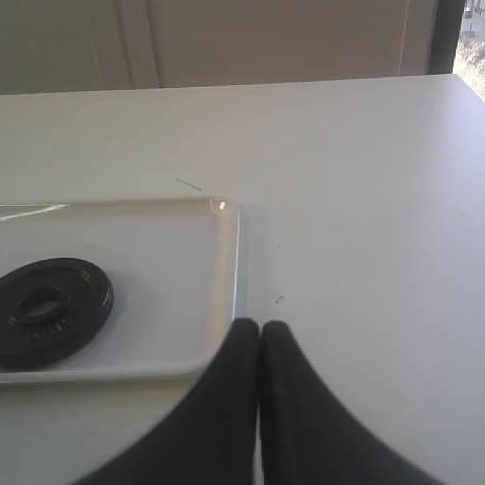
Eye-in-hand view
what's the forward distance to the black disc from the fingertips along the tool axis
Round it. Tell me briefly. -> 21 cm or so.
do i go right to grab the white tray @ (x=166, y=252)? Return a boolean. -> false
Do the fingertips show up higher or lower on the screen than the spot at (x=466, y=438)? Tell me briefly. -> The fingertips are higher in the shot.
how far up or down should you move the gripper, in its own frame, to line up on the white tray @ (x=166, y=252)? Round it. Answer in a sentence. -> The gripper should go 10 cm down.
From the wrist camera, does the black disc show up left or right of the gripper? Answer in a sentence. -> That's left.
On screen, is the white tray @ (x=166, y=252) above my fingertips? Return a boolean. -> True.
